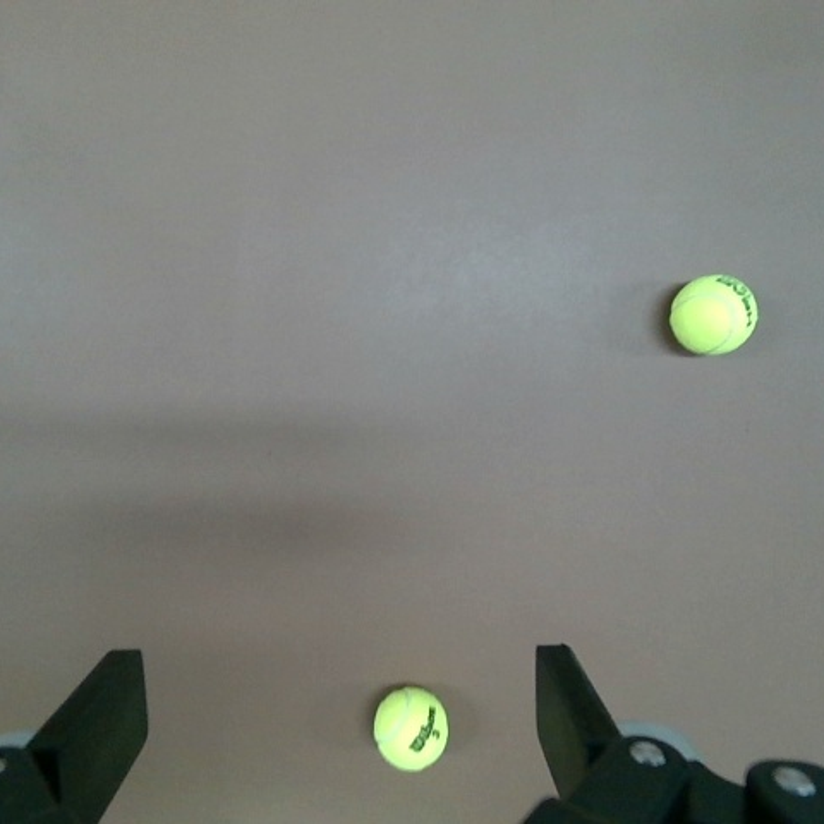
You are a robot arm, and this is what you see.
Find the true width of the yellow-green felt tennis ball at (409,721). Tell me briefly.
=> Somewhere near 6.5 centimetres.
